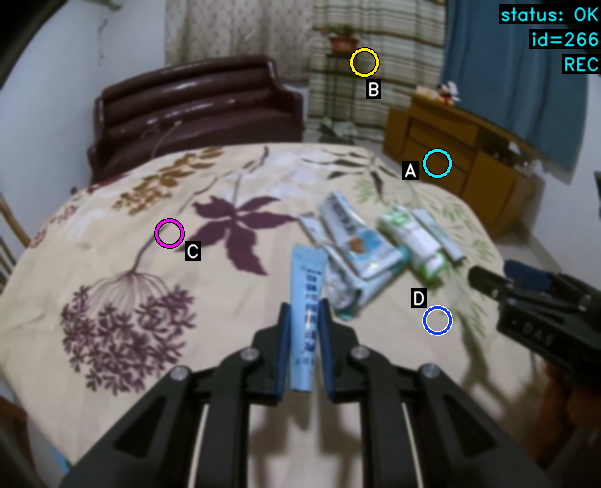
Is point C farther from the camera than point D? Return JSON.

{"result": true}

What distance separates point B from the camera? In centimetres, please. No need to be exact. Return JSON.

{"result_cm": 171}

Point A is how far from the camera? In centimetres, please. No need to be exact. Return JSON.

{"result_cm": 141}

